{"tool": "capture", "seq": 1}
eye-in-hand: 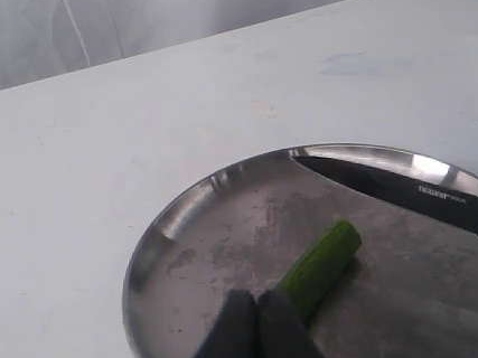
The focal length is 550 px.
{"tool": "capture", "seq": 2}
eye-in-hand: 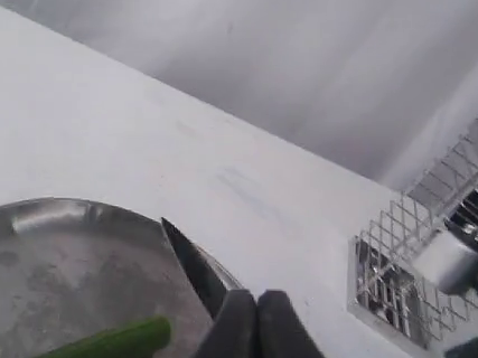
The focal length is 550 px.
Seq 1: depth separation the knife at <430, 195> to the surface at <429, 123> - 16 cm
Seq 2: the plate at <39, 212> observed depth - 39 cm
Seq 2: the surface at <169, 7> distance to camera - 74 cm
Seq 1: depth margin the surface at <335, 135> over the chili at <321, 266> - 16 cm
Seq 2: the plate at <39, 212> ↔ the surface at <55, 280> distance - 5 cm
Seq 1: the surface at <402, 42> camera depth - 63 cm
